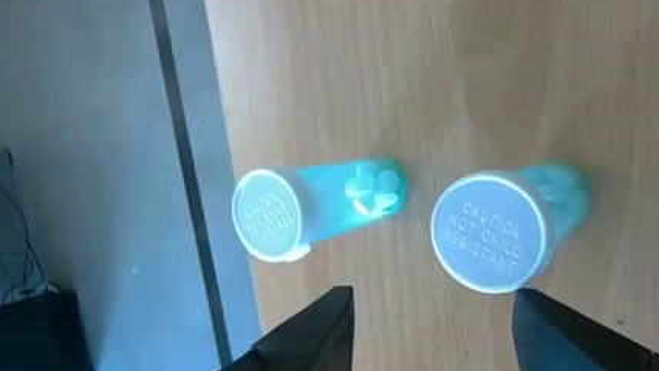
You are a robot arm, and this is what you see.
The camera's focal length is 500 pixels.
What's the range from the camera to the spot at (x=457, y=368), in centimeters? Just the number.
17.6
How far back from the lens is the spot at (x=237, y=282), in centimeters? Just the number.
175.6
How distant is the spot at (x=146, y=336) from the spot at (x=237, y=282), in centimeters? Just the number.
66.7
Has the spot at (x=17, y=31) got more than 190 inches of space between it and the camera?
no
